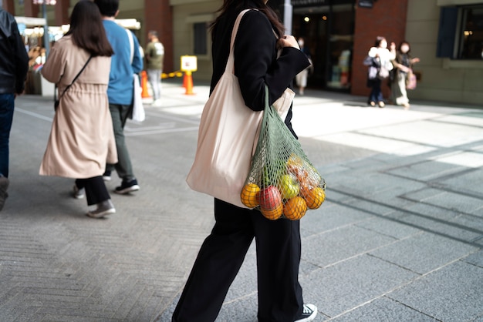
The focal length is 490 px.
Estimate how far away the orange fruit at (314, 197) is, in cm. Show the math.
Opposite edges: (314, 187), (314, 209)
Actual span ≈ 9.9 cm
Span in the image = 209 − 187 = 22 px
Distance from the camera = focal length × actual span / span in the image = 490 × 9.9 / 22 = 220.5 cm
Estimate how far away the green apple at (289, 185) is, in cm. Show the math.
Opposite edges: (287, 174), (287, 199)
Actual span ≈ 11.4 cm
Span in the image = 199 − 174 = 25 px
Distance from the camera = focal length × actual span / span in the image = 490 × 11.4 / 25 = 223.4 cm
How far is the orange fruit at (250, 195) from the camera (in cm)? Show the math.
Opposite edges: (250, 182), (250, 208)
Actual span ≈ 11.2 cm
Span in the image = 208 − 182 = 26 px
Distance from the camera = focal length × actual span / span in the image = 490 × 11.2 / 26 = 211.1 cm
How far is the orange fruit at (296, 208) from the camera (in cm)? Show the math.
Opposite edges: (295, 196), (295, 220)
Actual span ≈ 10.5 cm
Span in the image = 220 − 196 = 24 px
Distance from the camera = focal length × actual span / span in the image = 490 × 10.5 / 24 = 214.4 cm
